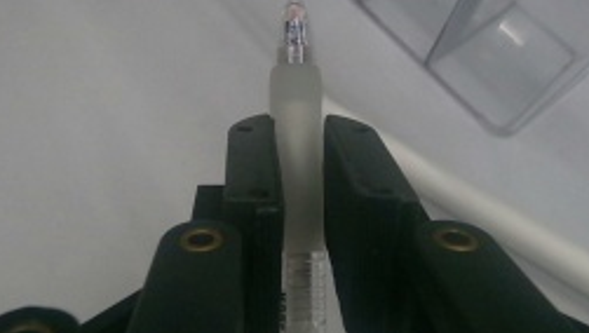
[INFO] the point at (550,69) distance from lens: 16 centimeters
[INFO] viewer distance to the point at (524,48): 16 centimeters
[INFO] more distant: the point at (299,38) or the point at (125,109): The point at (125,109)
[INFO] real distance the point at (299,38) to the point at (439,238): 5 centimeters
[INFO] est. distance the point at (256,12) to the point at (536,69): 11 centimeters
